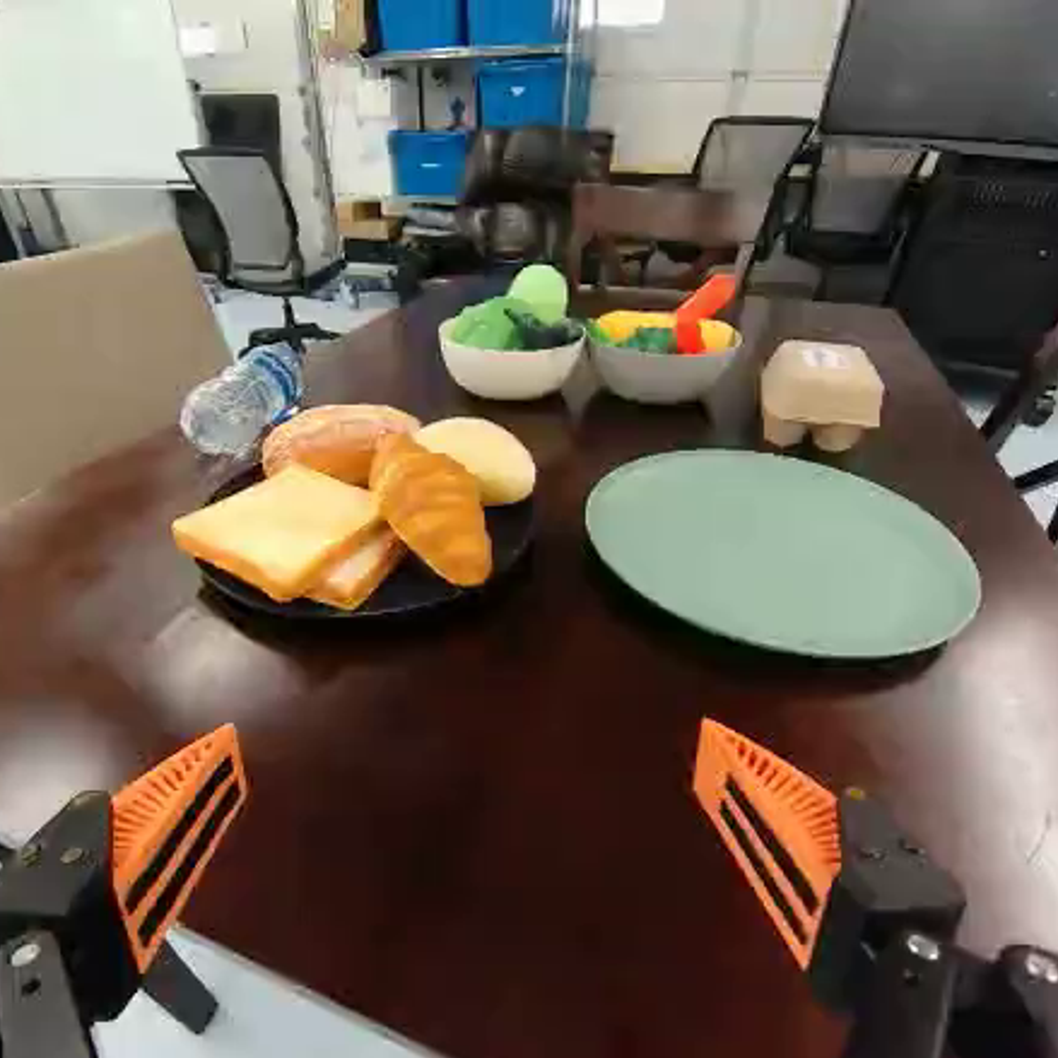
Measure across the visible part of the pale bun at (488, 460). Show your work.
Real size: about 8.9 cm
Edges: (445, 420), (529, 497)
Size in the image = sqrt((529 - 445)^2 + (497 - 420)^2) = 114 px
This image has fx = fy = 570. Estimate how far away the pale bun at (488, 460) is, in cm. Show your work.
Depth = focal length * real size / size in the image = 570 * 8.9 / 114 = 44.5 cm
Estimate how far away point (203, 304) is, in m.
0.881
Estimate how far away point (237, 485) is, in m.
0.478
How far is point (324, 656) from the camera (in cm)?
34.0
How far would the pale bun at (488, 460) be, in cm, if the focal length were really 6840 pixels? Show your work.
Depth = focal length * real size / size in the image = 6840 * 8.9 / 114 = 534.0 cm
